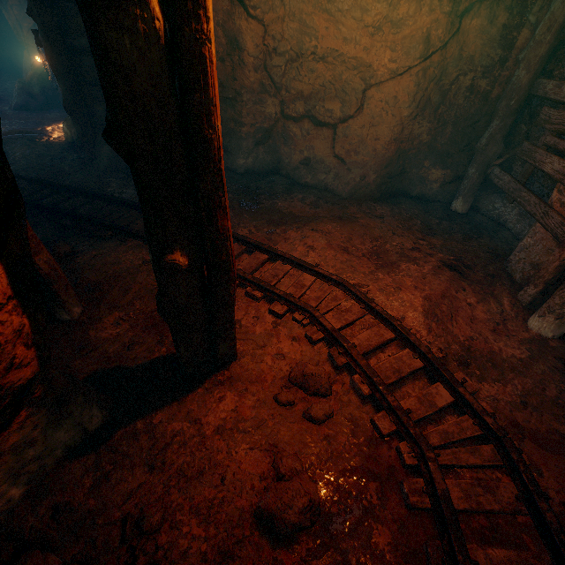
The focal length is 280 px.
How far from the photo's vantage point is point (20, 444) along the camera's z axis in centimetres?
184

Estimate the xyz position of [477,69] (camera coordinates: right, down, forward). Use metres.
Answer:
(3.42, -3.75, 4.96)

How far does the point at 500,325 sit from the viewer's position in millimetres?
3680

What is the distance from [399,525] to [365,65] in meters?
6.35

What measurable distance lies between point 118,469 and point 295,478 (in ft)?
4.55

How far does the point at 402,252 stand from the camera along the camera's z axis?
4598mm

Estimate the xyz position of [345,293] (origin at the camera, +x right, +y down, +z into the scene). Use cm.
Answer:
(83, 15, 372)

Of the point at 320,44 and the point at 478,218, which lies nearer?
the point at 320,44

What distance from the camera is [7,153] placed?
663cm

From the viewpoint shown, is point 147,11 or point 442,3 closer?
point 147,11

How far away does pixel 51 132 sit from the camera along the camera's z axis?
8.04 metres

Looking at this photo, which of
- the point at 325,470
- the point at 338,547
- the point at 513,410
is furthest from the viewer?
the point at 513,410

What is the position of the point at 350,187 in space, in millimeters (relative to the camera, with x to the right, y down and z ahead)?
(1455, -2044, 6086)

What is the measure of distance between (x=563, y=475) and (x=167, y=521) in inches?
124

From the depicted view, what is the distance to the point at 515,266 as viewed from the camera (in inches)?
169

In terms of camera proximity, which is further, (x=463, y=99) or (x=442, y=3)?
(x=463, y=99)

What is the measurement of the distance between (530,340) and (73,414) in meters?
4.85

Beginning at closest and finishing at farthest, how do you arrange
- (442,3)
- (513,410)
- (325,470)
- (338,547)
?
(338,547)
(325,470)
(513,410)
(442,3)

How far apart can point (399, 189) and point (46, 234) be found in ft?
22.3

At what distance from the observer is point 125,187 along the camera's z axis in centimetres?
588

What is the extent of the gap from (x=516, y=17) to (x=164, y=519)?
25.8 ft

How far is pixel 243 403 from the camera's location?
103 inches

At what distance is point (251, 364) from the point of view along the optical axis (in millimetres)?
2955
